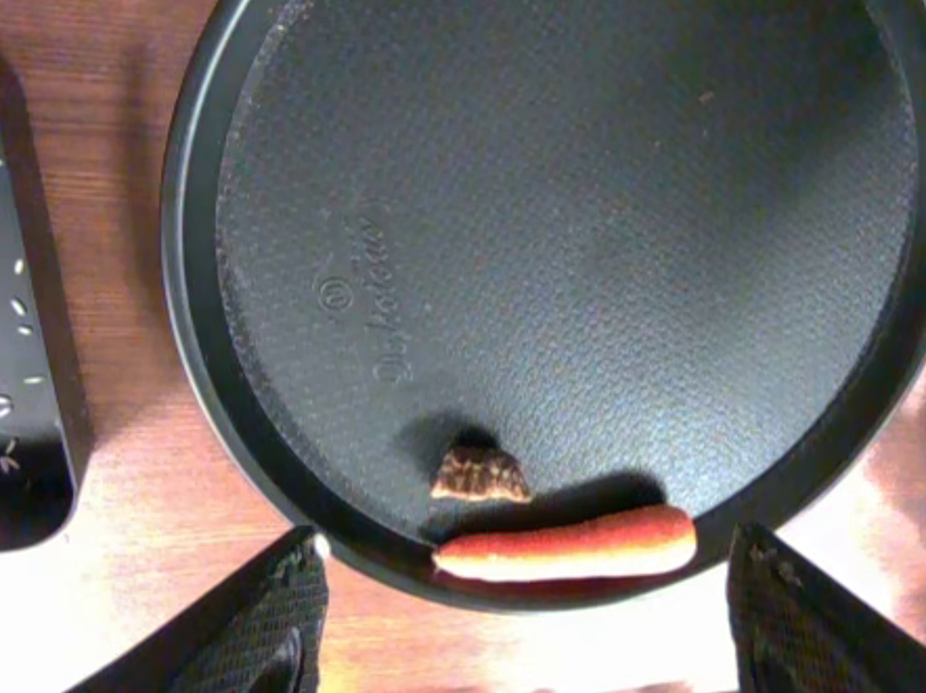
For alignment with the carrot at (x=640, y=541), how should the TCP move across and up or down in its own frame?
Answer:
5.5cm to the right; 17.8cm down
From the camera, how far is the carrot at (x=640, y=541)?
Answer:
34.2cm
